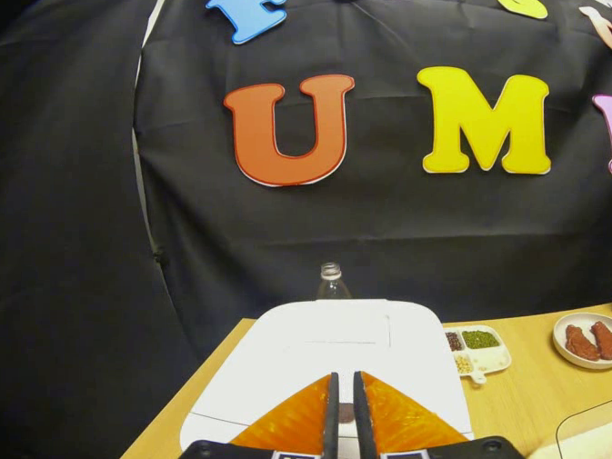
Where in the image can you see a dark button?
(344, 414)

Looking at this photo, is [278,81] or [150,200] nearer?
[278,81]

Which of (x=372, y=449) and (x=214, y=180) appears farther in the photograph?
(x=214, y=180)

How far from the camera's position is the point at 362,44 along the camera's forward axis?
55.2 centimetres

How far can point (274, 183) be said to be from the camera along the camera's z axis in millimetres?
682

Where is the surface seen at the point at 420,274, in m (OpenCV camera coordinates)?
(0.276, 0.122, 0.654)

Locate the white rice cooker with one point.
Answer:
(319,345)

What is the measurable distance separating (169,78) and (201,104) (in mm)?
161

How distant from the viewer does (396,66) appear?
1.800 ft

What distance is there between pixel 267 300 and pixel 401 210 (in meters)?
0.433

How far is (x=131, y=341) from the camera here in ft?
2.105

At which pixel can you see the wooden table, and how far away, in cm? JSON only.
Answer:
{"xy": [537, 390], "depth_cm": 26.9}

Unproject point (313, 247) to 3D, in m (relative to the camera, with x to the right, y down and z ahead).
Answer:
(0.017, 0.050, 0.698)

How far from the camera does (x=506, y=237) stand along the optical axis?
580 millimetres

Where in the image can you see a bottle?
[330, 279]

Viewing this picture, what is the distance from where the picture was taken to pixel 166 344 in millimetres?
743

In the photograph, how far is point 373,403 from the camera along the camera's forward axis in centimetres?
10.3

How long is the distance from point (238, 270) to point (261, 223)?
15.9 centimetres

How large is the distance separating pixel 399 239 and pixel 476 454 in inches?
24.69

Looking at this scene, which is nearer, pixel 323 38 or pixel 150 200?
pixel 323 38

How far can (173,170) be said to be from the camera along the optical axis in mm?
696
